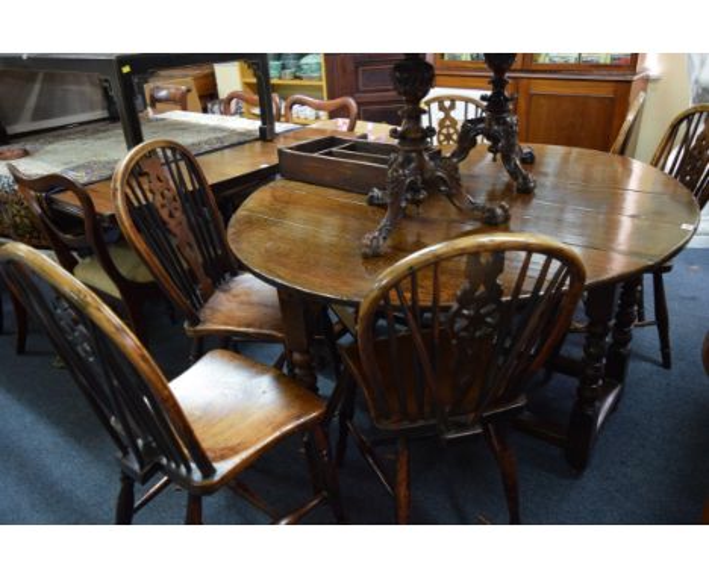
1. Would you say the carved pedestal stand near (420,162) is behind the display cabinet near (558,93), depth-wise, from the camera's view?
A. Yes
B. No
B
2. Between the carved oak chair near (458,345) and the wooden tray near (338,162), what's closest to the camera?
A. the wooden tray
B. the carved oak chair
B
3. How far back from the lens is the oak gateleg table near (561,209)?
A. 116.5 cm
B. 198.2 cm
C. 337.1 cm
B
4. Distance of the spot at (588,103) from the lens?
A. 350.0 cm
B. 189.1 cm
A
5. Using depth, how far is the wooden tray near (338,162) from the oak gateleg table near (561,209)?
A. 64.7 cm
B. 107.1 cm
A
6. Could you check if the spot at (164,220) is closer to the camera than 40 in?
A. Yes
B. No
B
